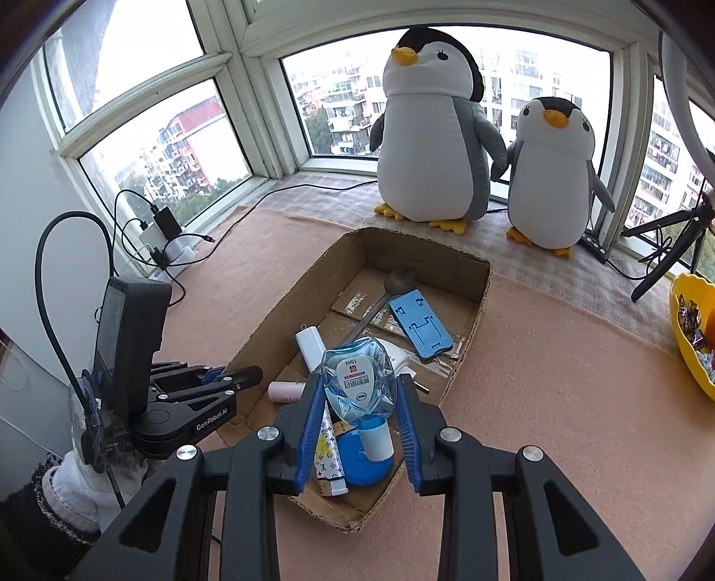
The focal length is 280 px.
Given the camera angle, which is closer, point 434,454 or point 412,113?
point 434,454

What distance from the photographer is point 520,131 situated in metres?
0.243

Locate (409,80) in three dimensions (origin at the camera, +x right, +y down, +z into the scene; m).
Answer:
(0.062, -0.285, 0.248)

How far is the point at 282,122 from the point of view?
51.8cm

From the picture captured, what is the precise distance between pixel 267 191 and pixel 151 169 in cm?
29.0

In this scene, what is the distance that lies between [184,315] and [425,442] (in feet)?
1.405

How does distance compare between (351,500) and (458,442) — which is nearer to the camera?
(458,442)

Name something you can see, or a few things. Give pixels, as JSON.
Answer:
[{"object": "tripod", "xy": [683, 243]}, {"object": "clear blue bottle", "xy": [359, 384]}]

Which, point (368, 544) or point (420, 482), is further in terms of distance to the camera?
point (368, 544)

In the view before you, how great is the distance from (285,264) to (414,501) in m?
0.347

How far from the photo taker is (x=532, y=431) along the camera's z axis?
195 mm

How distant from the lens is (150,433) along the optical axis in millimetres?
106

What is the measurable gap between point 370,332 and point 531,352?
6.74 inches

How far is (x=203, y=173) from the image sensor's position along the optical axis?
0.512 metres

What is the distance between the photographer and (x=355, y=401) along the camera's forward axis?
113 millimetres

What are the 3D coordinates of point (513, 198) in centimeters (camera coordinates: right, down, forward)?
(20.8, -15.2, 30.6)

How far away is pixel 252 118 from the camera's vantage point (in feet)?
1.604

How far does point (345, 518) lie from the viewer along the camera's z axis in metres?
0.156
